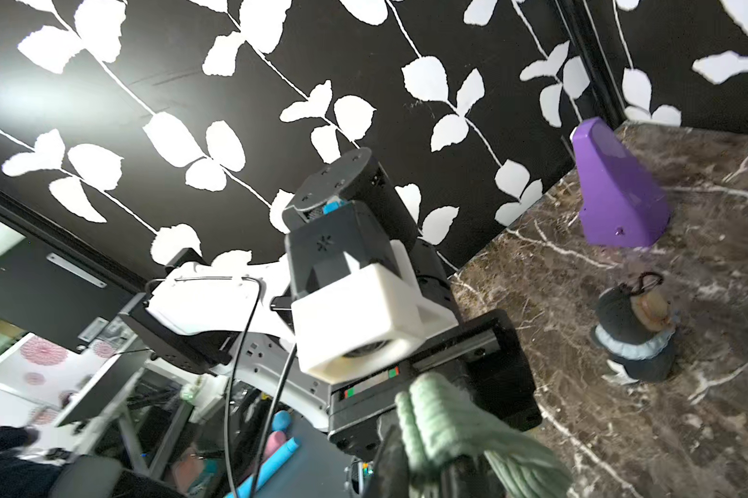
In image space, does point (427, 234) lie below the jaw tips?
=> No.
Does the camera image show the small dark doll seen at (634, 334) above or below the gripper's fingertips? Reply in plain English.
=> The small dark doll seen at (634, 334) appears above the gripper's fingertips in the camera image.
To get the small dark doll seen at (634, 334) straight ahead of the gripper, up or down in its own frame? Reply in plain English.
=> Go down.
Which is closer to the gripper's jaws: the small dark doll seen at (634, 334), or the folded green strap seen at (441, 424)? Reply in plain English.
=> Closer one's the folded green strap.
